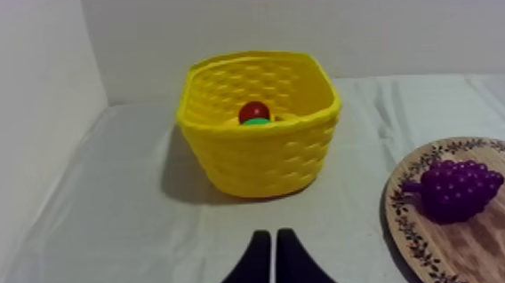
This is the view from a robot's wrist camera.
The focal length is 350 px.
Operator: If a robot planned a grasp for the grapes at (457,189) assuming it was the size of the basket at (260,158), would it overestimate or underestimate the object's width?
Robot: overestimate
Operator: Lit by the same flash from equal distance, which of the grapes at (457,189) or the basket at (260,158) would block less of the light?
Robot: the grapes
